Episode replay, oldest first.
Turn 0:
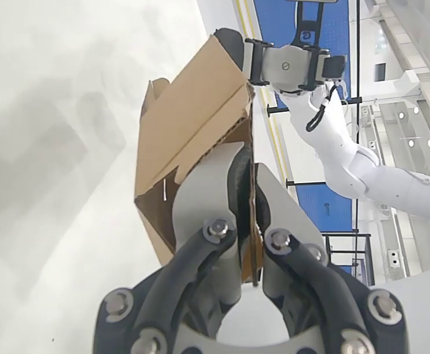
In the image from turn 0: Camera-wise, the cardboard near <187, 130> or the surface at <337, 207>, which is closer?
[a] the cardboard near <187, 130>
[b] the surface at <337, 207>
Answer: a
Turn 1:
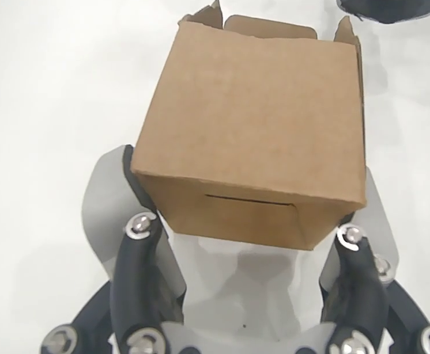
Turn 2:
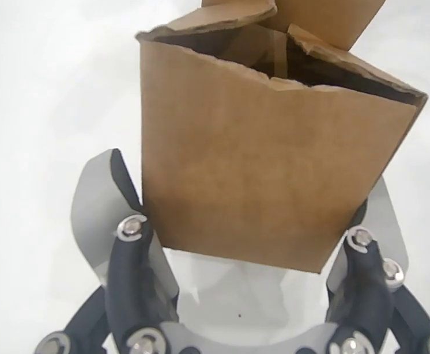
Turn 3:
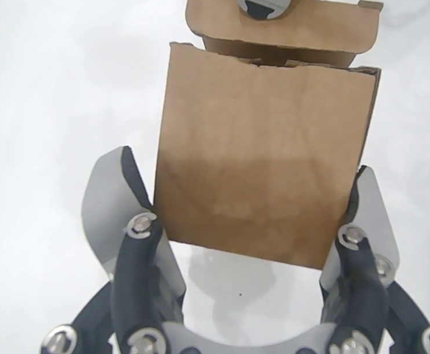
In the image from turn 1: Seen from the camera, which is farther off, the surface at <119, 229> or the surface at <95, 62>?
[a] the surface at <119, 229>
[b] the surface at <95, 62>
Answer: b
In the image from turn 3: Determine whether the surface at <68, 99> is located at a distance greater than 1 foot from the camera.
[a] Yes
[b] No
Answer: b
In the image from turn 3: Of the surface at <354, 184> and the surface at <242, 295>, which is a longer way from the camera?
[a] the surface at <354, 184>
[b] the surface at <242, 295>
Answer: b
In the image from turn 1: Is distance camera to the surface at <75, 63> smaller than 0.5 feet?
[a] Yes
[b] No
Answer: b
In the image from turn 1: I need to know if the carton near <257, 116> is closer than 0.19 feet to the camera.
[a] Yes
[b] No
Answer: b
